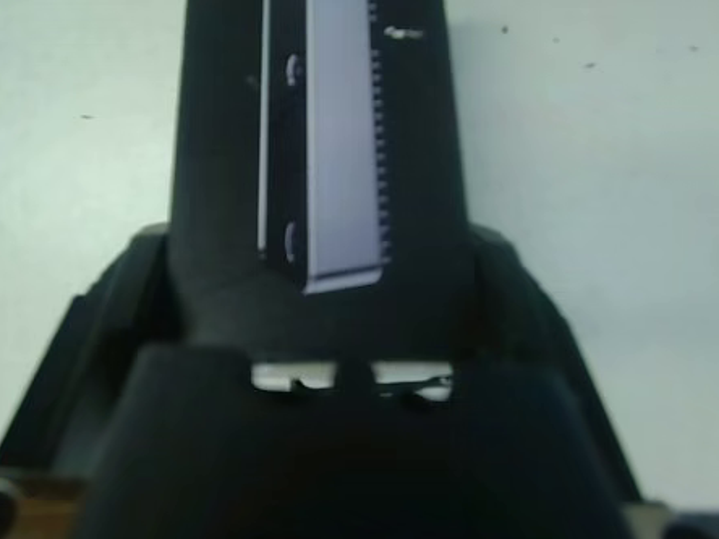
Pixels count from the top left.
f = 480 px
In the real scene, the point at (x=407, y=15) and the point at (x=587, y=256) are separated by 10.6 centimetres, point to point.
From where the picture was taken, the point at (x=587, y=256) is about 17.1 centimetres away.
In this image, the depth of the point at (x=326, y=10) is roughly 10.3 centimetres.
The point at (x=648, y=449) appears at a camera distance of 17.3 centimetres.
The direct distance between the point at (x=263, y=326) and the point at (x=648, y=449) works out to 15.3 centimetres.
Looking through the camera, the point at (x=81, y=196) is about 16.0 centimetres away.
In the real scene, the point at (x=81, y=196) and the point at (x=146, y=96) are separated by 4.2 centimetres, point to point.
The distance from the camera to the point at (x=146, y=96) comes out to 16.2 centimetres.
